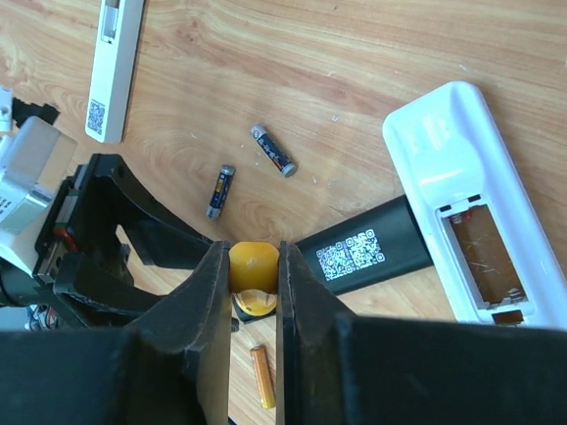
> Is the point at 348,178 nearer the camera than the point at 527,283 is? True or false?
false
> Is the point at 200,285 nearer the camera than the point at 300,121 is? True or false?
true
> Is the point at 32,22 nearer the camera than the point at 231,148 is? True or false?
false
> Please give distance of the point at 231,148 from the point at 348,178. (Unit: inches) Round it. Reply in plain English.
~4 inches
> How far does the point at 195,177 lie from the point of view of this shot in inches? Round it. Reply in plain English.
Looks like 13 inches.
